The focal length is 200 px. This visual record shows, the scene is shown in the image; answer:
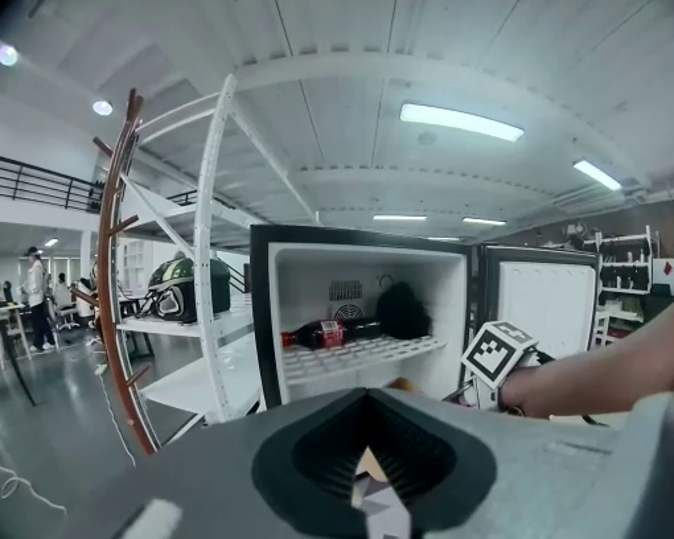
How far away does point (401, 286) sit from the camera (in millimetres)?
526

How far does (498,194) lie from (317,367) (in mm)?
4394

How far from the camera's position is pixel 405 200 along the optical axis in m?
3.894

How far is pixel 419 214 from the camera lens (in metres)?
4.371

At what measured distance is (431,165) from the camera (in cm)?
271.9

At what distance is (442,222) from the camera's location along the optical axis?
466.5cm

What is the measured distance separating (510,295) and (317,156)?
301.5 cm

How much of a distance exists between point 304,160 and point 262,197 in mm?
1592

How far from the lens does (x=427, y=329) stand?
43.6 centimetres

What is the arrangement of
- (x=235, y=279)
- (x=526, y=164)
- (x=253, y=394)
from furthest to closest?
1. (x=235, y=279)
2. (x=526, y=164)
3. (x=253, y=394)

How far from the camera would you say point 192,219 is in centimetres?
74.9

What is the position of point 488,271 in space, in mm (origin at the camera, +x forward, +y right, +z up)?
(327, 296, 2)

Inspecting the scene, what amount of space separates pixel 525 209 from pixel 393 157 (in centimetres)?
342.1

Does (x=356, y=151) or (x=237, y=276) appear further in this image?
(x=237, y=276)

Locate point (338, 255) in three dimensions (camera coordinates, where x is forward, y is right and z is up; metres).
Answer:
(0.314, 0.003, 0.022)

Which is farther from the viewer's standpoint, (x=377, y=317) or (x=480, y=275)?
(x=377, y=317)

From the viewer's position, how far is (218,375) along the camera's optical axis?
1.917 ft

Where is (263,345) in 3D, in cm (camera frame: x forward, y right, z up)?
(23.1, -9.2, -9.2)

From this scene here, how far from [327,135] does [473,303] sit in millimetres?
2585

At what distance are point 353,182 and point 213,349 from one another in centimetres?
324.7

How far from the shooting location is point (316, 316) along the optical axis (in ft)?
1.517

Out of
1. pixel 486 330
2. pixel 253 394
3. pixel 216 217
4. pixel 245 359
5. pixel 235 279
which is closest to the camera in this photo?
pixel 486 330

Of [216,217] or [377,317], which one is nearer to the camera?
[377,317]
